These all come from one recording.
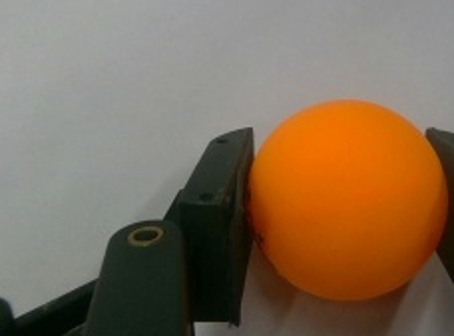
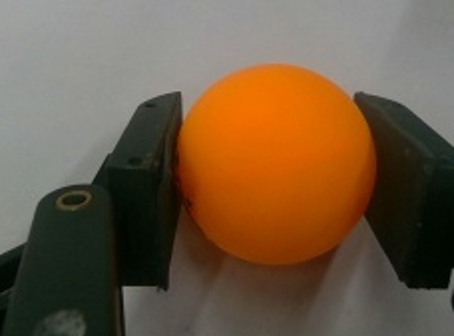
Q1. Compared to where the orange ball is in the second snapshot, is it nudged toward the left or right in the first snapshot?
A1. right

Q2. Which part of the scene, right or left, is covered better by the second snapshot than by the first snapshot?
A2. right

